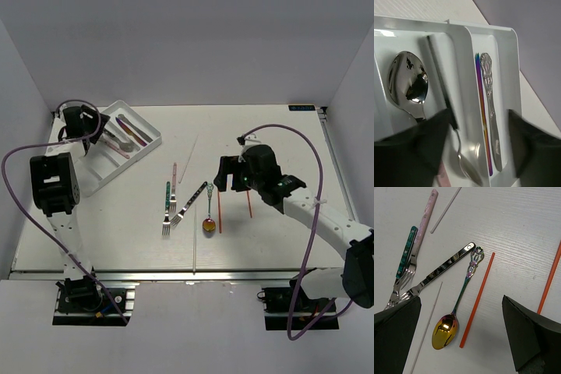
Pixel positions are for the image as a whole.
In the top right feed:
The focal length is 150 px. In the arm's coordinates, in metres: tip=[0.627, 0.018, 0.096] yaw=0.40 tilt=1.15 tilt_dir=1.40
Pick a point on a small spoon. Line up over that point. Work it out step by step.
Small spoon: pixel (465, 165)
Where the gripper would land: (438, 107)
Gap right in the image ≈ 0.034 m
Gap up in the image ≈ -0.082 m
Image right, in the arm's axes = (cos(yaw), sin(yaw)) = (cos(0.40), sin(0.40)) = (0.921, 0.389)
Image up, in the arm's axes = (-sin(yaw), cos(yaw)) = (-0.389, 0.921)
Move = gap right × image right + gap up × image up = 0.034 × (0.921, 0.389) + (-0.082) × (-0.389, 0.921) = (0.063, -0.062) m
New position = tip + move = (0.627, 0.018) + (0.063, -0.062) = (0.690, -0.044) m
Distance to move = √(0.063² + (-0.062)²) = 0.088 m
Lined up before the move (within 0.02 m)? 0.088 ≥ 0.02, so no
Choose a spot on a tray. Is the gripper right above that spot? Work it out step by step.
Tray: pixel (459, 42)
Where the gripper would land: (438, 107)
Gap right in the image ≈ 0.020 m
Gap up in the image ≈ 0.084 m
Image right, in the arm's axes = (cos(yaw), sin(yaw)) = (cos(0.40), sin(0.40)) = (0.921, 0.389)
Image up, in the arm's axes = (-sin(yaw), cos(yaw)) = (-0.389, 0.921)
Move = gap right × image right + gap up × image up = 0.020 × (0.921, 0.389) + 0.084 × (-0.389, 0.921) = (-0.014, 0.085) m
New position = tip + move = (0.627, 0.018) + (-0.014, 0.085) = (0.613, 0.103) m
Distance to move = √((-0.014)² + 0.085²) = 0.086 m
Lined up (within 0.02 m)? 0.086 ≥ 0.02, so no
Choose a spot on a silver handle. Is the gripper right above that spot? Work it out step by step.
Silver handle: pixel (493, 117)
Where the gripper would land: (438, 107)
Gap right in the image ≈ 0.112 m
Gap up in the image ≈ -0.026 m
Image right, in the arm's axes = (cos(yaw), sin(yaw)) = (cos(0.40), sin(0.40)) = (0.921, 0.389)
Image up, in the arm's axes = (-sin(yaw), cos(yaw)) = (-0.389, 0.921)
Move = gap right × image right + gap up × image up = 0.112 × (0.921, 0.389) + (-0.026) × (-0.389, 0.921) = (0.113, 0.020) m
New position = tip + move = (0.627, 0.018) + (0.113, 0.020) = (0.740, 0.038) m
Distance to move = √(0.113² + 0.020²) = 0.115 m
Lined up (within 0.02 m)? 0.115 ≥ 0.02, so no
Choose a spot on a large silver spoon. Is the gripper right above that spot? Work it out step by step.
Large silver spoon: pixel (406, 84)
Where the gripper would land: (438, 107)
Gap right in the image ≈ -0.046 m
Gap up in the image ≈ 0.028 m
Image right, in the arm's axes = (cos(yaw), sin(yaw)) = (cos(0.40), sin(0.40)) = (0.921, 0.389)
Image up, in the arm's axes = (-sin(yaw), cos(yaw)) = (-0.389, 0.921)
Move = gap right × image right + gap up × image up = -0.046 × (0.921, 0.389) + 0.028 × (-0.389, 0.921) = (-0.053, 0.008) m
New position = tip + move = (0.627, 0.018) + (-0.053, 0.008) = (0.574, 0.026) m
Distance to move = √((-0.053)² + 0.008²) = 0.054 m
Lined up (within 0.02 m)? 0.054 ≥ 0.02, so no
